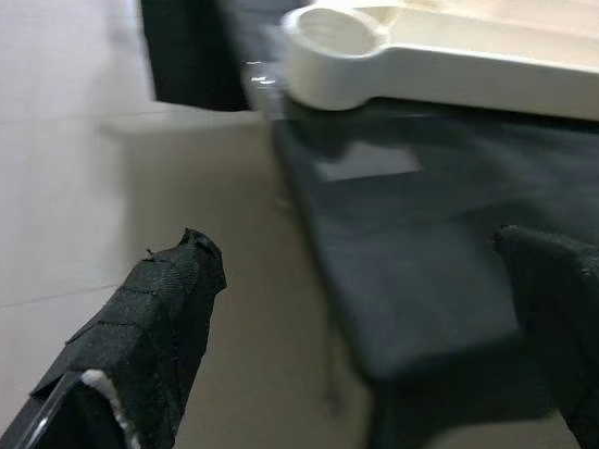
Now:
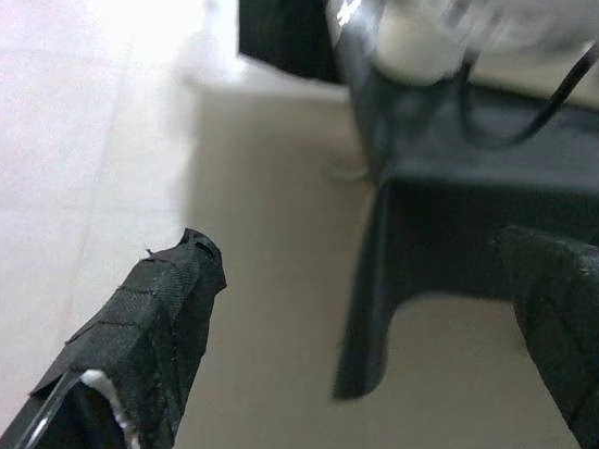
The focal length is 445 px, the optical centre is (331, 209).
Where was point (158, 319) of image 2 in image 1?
on the gripper
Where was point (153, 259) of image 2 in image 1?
on the gripper
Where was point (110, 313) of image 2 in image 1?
on the gripper
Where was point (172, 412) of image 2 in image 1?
on the gripper
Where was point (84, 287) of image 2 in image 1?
hidden
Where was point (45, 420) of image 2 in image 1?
on the gripper
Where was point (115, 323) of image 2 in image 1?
on the gripper
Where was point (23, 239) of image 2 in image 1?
out of view
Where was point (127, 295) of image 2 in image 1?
on the gripper
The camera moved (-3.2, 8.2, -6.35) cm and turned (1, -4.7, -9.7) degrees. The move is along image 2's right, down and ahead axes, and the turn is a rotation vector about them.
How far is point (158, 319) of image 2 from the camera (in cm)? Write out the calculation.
Match in image 1: it moves with the camera, so can't triangulate
Depth ≈ 7.0 cm
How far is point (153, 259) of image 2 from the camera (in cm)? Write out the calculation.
Match in image 1: it moves with the camera, so can't triangulate
Depth ≈ 8.4 cm
